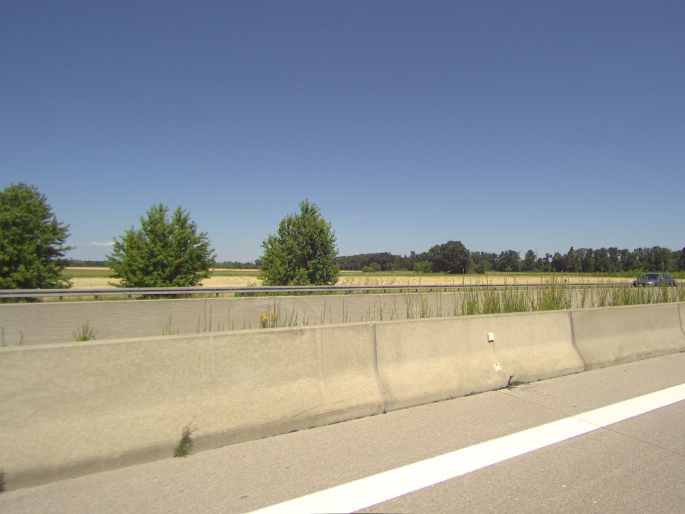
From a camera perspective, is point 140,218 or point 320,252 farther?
point 320,252

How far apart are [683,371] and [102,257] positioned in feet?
86.5

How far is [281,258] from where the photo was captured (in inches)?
1132

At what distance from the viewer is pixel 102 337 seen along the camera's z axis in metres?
5.15

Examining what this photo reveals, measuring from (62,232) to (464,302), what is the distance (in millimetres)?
22536

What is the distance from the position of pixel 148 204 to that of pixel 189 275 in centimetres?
449

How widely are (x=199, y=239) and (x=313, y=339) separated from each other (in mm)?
23106

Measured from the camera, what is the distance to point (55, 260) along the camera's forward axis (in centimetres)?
2356

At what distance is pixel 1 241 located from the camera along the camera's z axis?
2111cm

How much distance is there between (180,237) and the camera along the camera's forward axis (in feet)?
82.7

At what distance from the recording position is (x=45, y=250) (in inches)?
941

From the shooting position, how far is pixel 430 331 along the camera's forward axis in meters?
4.81

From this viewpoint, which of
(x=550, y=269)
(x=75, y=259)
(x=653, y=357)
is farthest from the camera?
(x=75, y=259)

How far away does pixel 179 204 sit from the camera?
25914 mm

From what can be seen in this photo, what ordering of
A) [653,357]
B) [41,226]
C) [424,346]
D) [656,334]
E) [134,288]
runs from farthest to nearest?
[41,226]
[134,288]
[656,334]
[653,357]
[424,346]

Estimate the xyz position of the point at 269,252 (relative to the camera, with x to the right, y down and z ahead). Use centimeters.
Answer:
(-480, -28, 2842)

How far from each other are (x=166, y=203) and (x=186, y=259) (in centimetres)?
350

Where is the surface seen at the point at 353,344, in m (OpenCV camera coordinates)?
(0.12, 0.85, 4.27)

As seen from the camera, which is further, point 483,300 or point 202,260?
point 202,260

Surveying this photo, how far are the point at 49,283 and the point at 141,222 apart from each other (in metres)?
5.29

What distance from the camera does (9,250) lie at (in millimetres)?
21245

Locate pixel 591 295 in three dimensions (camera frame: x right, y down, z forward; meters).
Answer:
(6.30, 0.95, 10.35)

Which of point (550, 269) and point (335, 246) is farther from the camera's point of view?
point (335, 246)
